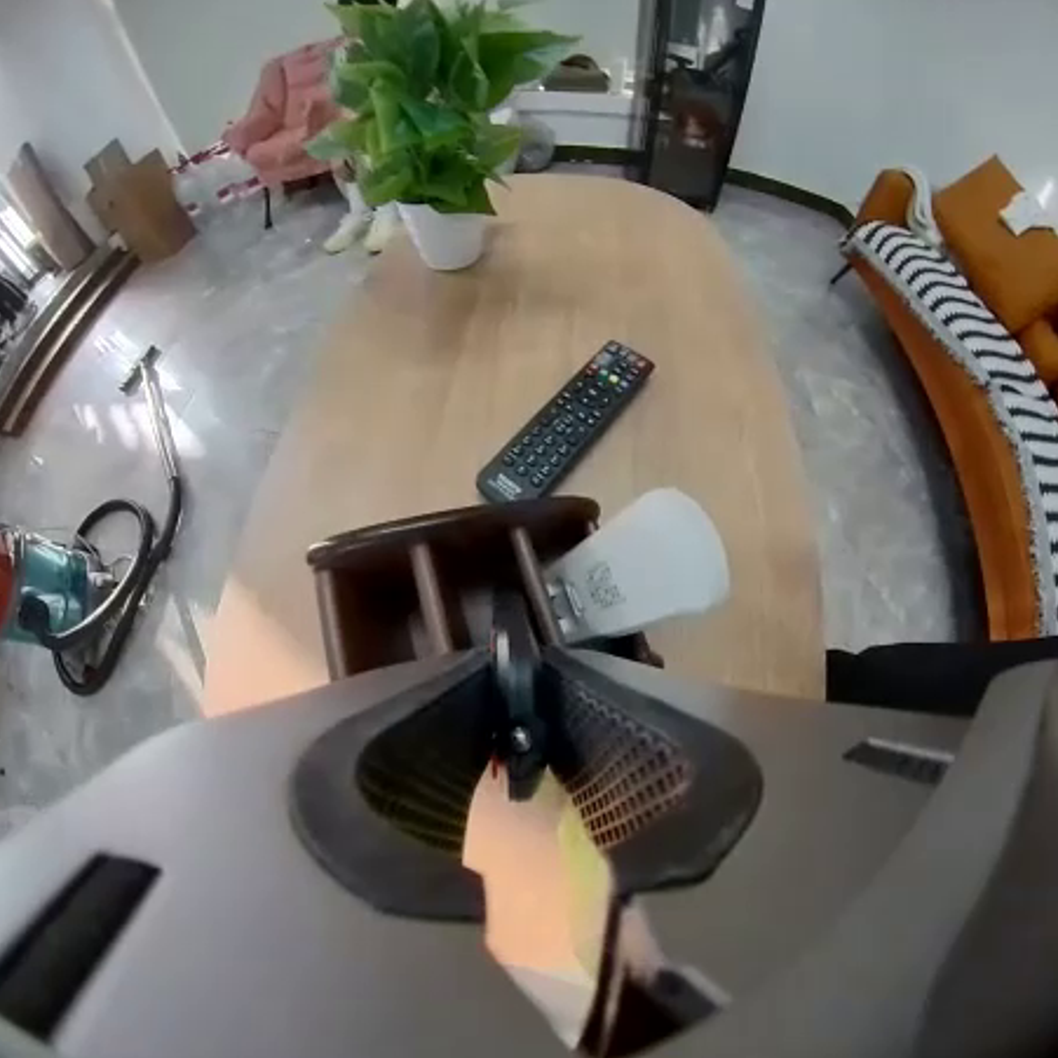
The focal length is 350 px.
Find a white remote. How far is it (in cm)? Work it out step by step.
Pixel: (646, 561)
Edges: (617, 513), (653, 625)
Size in pixels = sqrt((653 - 617)^2 + (625 - 513)^2) = 118 px
Actual size: about 5.0 cm
Distance from the camera = focal length * actual size / size in pixels = 350 * 5.0 / 118 = 14.8 cm
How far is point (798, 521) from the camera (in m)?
0.253
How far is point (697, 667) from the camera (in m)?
0.216
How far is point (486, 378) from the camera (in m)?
0.331
